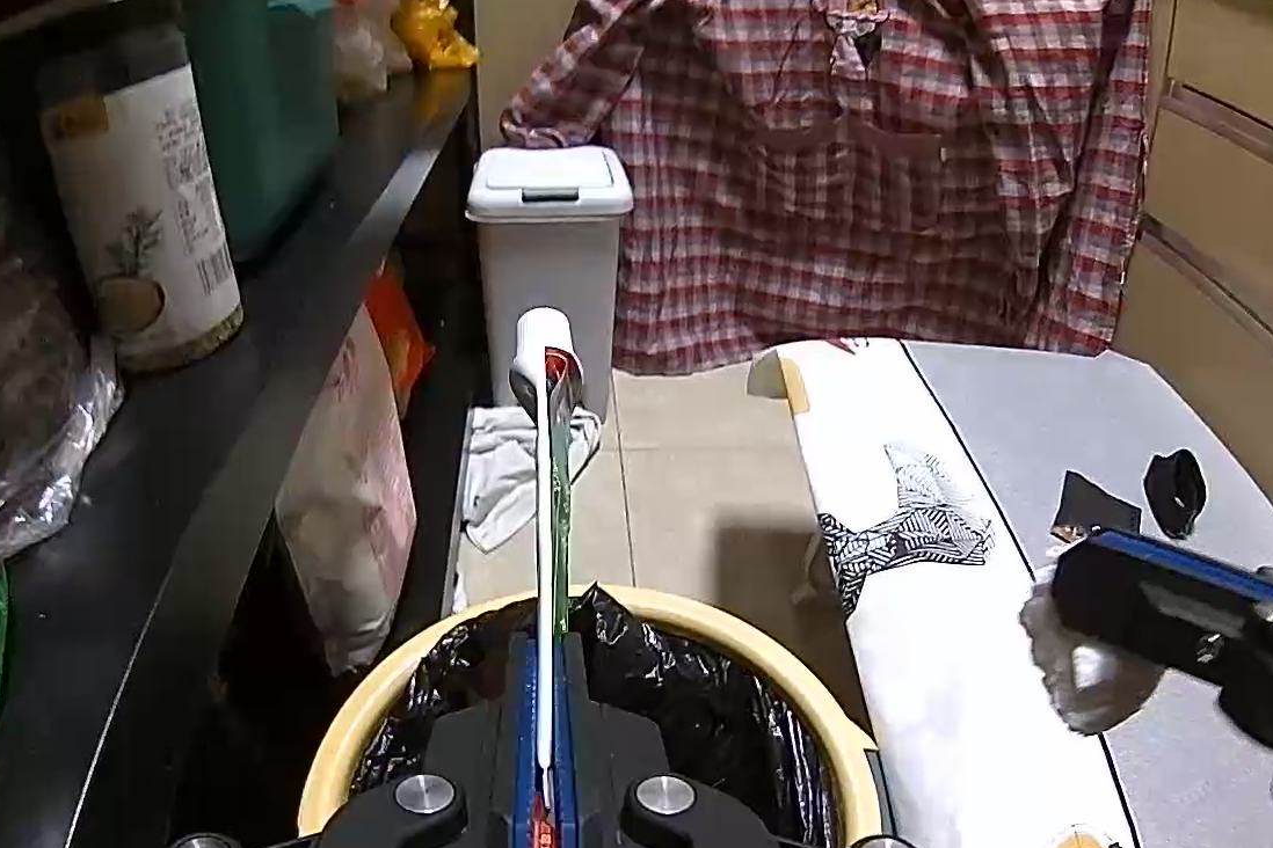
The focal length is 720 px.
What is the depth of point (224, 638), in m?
0.21
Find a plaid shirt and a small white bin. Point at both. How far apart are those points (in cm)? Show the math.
Plaid shirt: pixel (877, 121), depth ≈ 81.9 cm
Small white bin: pixel (547, 214), depth ≈ 76.5 cm
Offset across the image ≈ 49.1 cm
Depth offset = 81.9 - 76.5 = 5.4 cm
Straight-line distance = sqrt(offset across the image^2 + depth offset^2) = sqrt(49.1^2 + 5.4^2) = 49.4 cm
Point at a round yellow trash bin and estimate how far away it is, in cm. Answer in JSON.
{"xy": [844, 743], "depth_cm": 32.2}
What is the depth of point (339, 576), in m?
0.52
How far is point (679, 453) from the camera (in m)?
0.95
